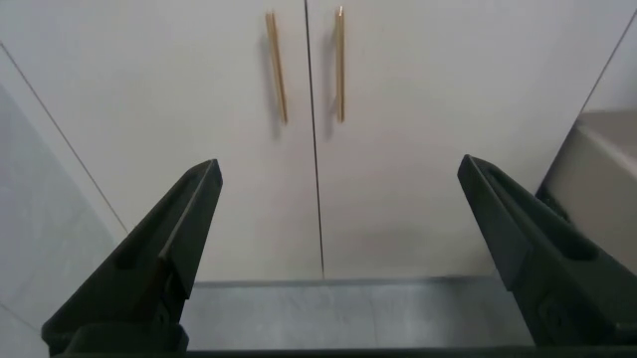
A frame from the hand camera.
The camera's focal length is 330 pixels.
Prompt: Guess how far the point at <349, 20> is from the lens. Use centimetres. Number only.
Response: 35

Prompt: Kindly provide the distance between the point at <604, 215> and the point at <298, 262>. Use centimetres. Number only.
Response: 50

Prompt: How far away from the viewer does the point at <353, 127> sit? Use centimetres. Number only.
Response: 45

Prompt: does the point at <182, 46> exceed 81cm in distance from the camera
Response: No.

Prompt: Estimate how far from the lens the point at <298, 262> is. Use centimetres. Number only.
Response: 67

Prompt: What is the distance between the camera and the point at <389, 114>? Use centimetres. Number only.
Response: 43

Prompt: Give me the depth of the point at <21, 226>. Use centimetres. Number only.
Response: 45

